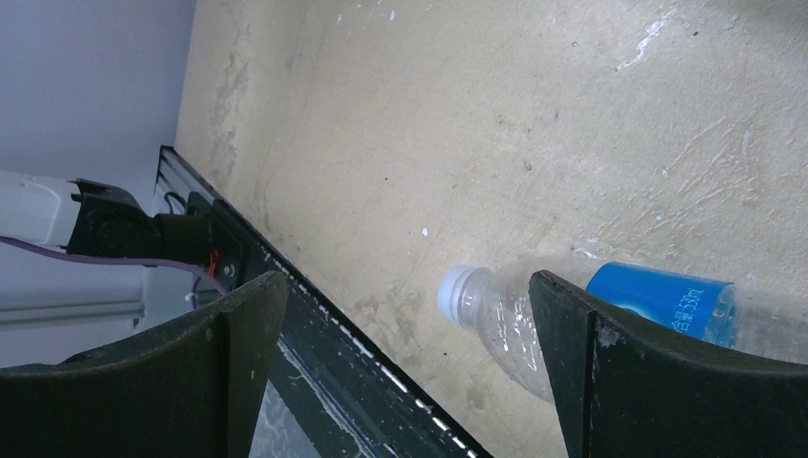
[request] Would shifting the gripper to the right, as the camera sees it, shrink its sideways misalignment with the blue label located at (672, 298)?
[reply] yes
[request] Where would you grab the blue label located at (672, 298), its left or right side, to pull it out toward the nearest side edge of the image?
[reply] right
